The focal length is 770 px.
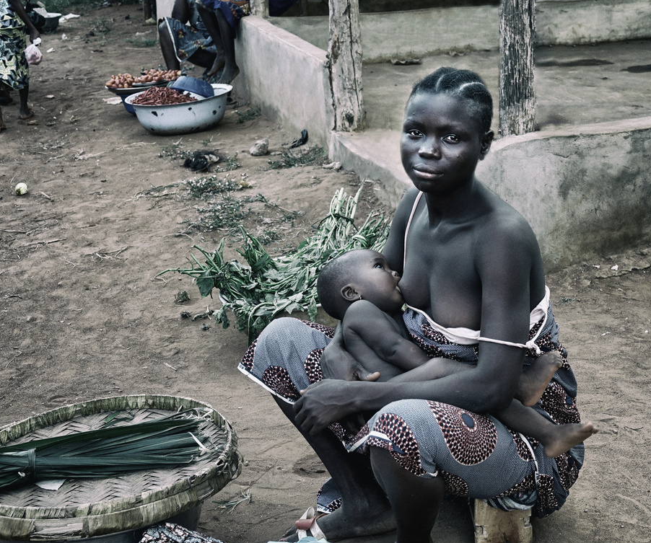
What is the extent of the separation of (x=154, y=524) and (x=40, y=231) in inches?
155

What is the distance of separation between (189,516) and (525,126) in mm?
2818

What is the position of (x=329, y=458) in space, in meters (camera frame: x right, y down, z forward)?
(0.01, 0.53, 2.18)

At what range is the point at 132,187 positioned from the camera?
6131 mm

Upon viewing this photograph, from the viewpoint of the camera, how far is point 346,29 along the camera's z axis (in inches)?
221

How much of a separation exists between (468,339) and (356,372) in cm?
32

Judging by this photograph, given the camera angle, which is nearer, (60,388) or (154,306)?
(60,388)

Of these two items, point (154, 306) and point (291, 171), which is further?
point (291, 171)

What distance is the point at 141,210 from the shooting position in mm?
5618

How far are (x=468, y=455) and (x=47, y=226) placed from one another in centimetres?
443

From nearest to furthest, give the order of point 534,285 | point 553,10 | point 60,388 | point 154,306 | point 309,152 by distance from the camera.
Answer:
1. point 534,285
2. point 60,388
3. point 154,306
4. point 309,152
5. point 553,10

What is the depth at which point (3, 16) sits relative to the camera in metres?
7.77

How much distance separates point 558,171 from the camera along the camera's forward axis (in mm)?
4049

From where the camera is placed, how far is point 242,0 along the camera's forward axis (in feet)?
26.8

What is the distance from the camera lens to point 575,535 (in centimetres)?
221

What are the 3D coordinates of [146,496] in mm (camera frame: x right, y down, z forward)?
(-430, 540, 1843)

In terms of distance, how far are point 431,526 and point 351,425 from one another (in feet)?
1.05

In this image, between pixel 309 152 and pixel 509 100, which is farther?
pixel 309 152

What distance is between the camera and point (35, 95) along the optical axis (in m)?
9.25

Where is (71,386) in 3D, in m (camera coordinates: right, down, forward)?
(-1.15, 0.52, 3.49)

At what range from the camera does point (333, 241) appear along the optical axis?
147 inches

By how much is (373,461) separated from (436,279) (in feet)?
1.61

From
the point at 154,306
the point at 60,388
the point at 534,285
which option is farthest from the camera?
the point at 154,306
